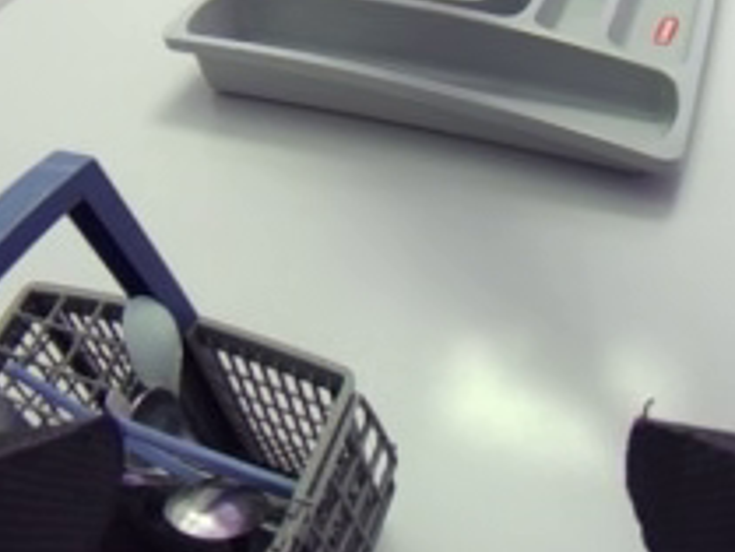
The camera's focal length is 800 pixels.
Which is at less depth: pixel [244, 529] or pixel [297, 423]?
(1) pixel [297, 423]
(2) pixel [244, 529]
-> (2)
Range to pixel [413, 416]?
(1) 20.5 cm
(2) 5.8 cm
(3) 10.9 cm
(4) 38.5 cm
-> (4)
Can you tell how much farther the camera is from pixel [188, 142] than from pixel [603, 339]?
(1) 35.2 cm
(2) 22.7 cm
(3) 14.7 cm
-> (3)
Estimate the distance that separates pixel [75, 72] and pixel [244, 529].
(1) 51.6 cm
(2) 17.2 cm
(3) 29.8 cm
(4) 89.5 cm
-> (1)
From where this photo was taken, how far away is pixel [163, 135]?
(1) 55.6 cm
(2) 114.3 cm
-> (1)
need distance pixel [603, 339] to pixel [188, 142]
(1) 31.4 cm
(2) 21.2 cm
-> (1)
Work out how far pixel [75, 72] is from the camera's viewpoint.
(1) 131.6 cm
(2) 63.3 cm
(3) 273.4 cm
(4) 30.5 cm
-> (2)
